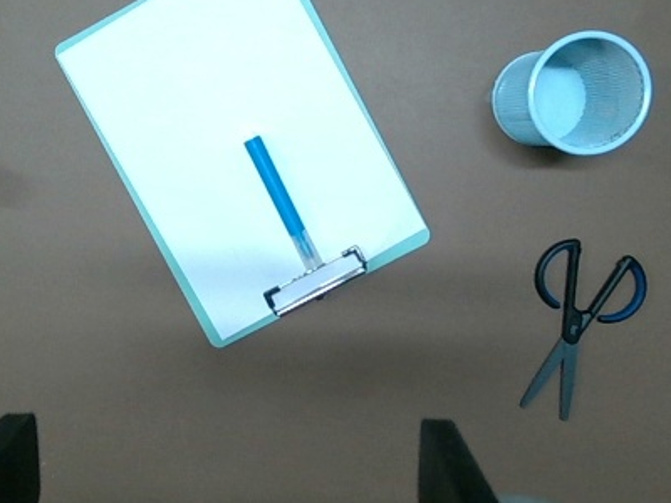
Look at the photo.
Q1. Which thirds line would the white notepad have to cross the centre of the frame to reach: left or right?
A1. Right

Q2. If arms enter from the left and right edges of the photo and the nearer arm always does the grasp, should the right arm take the white notepad?
A2. No

